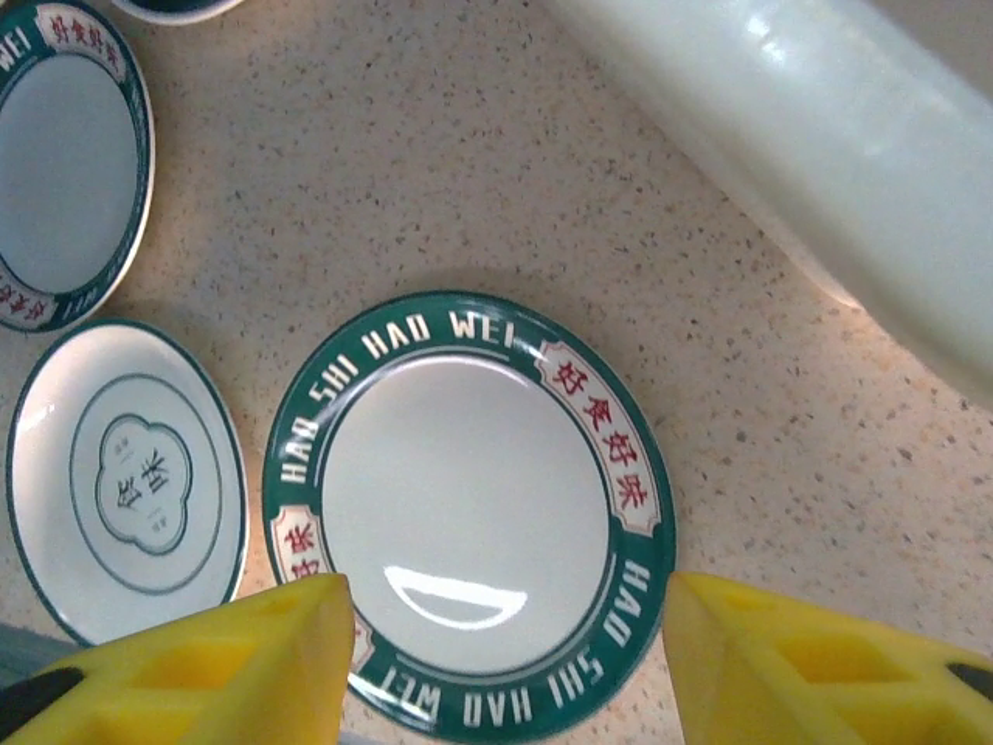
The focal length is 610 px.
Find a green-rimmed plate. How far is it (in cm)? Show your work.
Position in the image: (466, 512)
Edge pixels: (346, 324), (600, 707)
Size in the image = √((600 − 346)² + (707 − 324)²) = 460 px
True size ≈ 17.7 cm
Distance from the camera = focal length × true size / size in the image = 610 × 17.7 / 460 = 23.5 cm
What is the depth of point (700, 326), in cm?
21.8
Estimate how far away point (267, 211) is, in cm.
29.2
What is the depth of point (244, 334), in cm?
29.9
